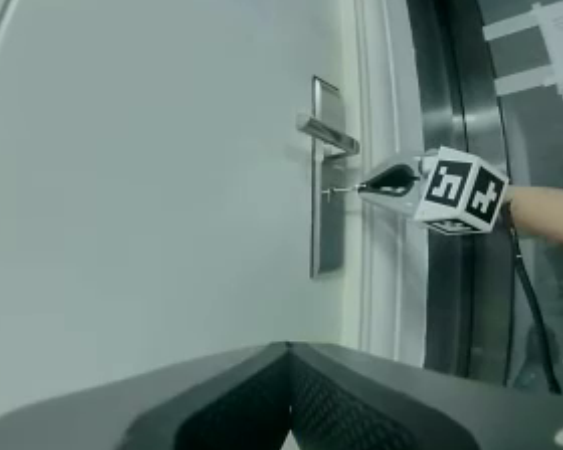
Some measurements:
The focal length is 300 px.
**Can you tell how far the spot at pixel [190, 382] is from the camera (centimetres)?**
Around 8.0 cm

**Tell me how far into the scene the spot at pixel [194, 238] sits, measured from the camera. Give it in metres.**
Around 0.328 m

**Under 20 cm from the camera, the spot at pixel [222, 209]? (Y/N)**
N

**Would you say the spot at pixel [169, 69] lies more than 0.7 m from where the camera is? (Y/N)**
N

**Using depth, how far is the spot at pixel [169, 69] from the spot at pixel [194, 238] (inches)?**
Around 7.6 in

